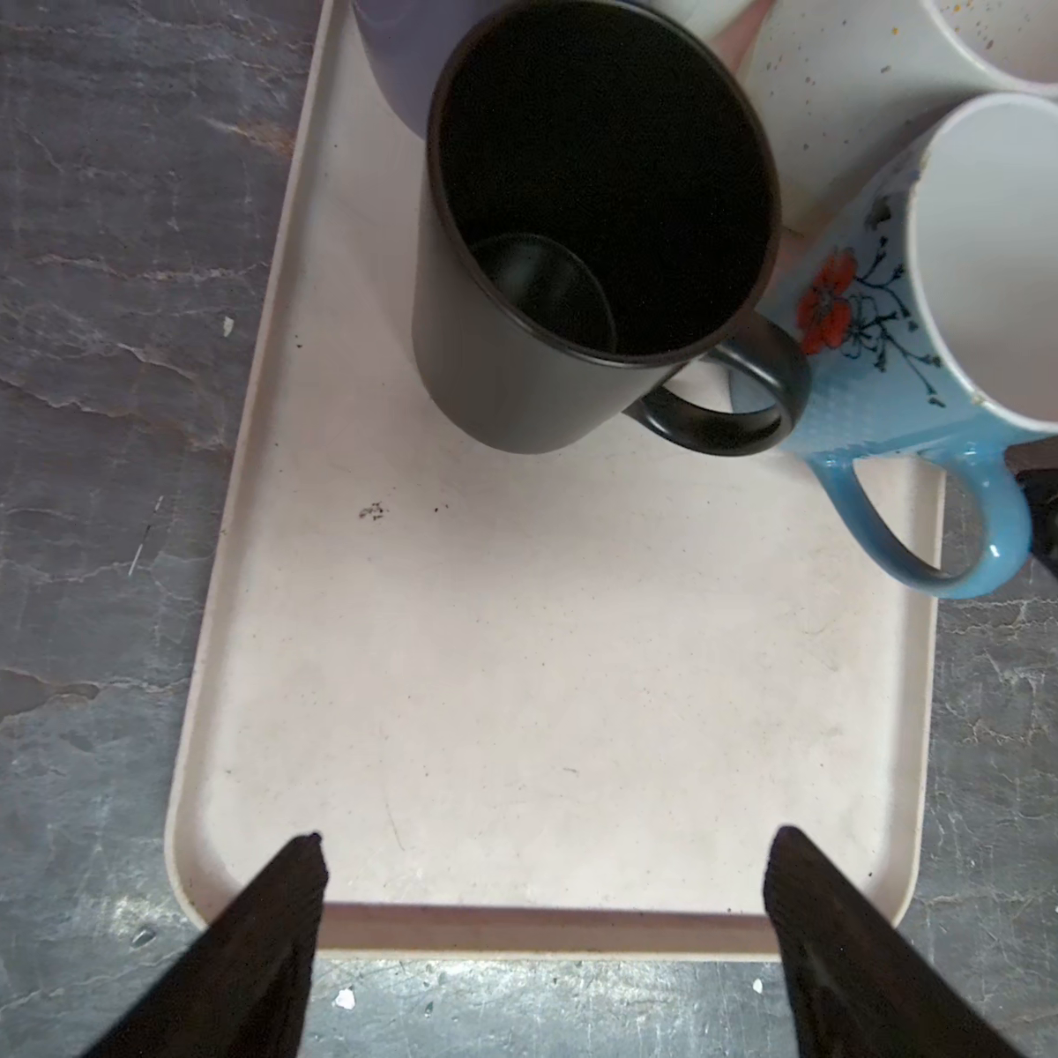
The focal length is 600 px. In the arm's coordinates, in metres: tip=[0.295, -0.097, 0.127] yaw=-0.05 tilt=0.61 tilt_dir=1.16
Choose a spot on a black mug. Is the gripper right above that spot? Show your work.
Black mug: pixel (510, 393)
Going straight down, the gripper lands at: (457, 718)
Gap right in the image ≈ 0.006 m
Gap up in the image ≈ 0.089 m
Image right, in the arm's axes = (cos(yaw), sin(yaw)) = (cos(-0.05), sin(-0.05)) = (0.999, -0.050)
Image up, in the arm's axes = (-sin(yaw), cos(yaw)) = (0.050, 0.999)
Move = gap right × image right + gap up × image up = 0.006 × (0.999, -0.050) + 0.089 × (0.050, 0.999) = (0.010, 0.089) m
New position = tip + move = (0.295, -0.097) + (0.010, 0.089) = (0.305, -0.008) m
Length of the move = √(0.010² + 0.089²) = 0.090 m
Lined up (within 0.02 m)? 0.090 ≥ 0.02, so no
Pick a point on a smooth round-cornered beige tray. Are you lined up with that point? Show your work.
Smooth round-cornered beige tray: pixel (531, 686)
Going straight down, the gripper lands at: (457, 718)
Gap right in the image ≈ 0.027 m
Gap up in the image ≈ 0.009 m
Image right, in the arm's axes = (cos(yaw), sin(yaw)) = (cos(-0.05), sin(-0.05)) = (0.999, -0.050)
Image up, in the arm's axes = (-sin(yaw), cos(yaw)) = (0.050, 0.999)
Move = gap right × image right + gap up × image up = 0.027 × (0.999, -0.050) + 0.009 × (0.050, 0.999) = (0.027, 0.008) m
New position = tip + move = (0.295, -0.097) + (0.027, 0.008) = (0.322, -0.089) m
Length of the move = √(0.027² + 0.008²) = 0.028 m
Lined up (within 0.02 m)? 0.028 ≥ 0.02, so no
